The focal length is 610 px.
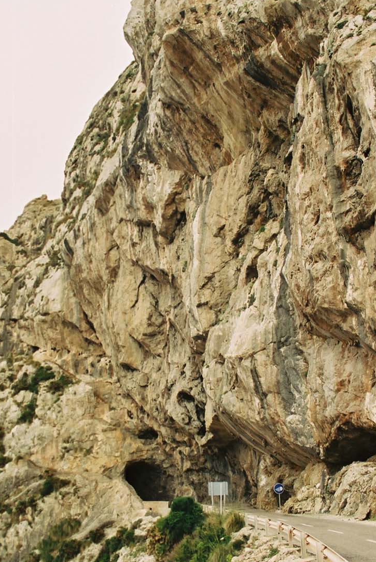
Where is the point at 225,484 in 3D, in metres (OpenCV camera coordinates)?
(1.51, 8.21, 24.30)

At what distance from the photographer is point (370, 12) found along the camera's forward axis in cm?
2264

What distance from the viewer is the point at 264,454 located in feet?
109

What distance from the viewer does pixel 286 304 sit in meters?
27.2

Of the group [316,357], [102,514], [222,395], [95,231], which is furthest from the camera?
[95,231]

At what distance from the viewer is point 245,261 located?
3241 cm

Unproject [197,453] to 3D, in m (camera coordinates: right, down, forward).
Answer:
(0.64, 11.77, 41.17)

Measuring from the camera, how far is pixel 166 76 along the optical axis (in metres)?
34.7

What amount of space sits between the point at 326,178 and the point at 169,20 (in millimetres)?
15159

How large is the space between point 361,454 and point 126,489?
2103 centimetres

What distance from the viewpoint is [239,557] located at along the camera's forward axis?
16604 mm

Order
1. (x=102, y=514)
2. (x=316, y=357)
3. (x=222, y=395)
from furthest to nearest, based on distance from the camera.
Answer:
(x=102, y=514), (x=222, y=395), (x=316, y=357)

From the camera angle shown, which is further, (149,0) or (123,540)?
(149,0)

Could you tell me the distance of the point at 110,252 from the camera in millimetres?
48123

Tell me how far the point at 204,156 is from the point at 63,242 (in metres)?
23.6

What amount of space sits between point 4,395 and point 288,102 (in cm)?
3679

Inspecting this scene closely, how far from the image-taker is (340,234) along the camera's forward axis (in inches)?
904

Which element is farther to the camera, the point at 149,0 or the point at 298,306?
the point at 149,0

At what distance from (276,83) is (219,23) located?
445cm

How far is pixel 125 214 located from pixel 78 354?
1523cm

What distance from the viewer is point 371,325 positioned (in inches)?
847

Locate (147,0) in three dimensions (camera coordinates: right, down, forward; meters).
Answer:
(-2.76, -18.98, 41.68)
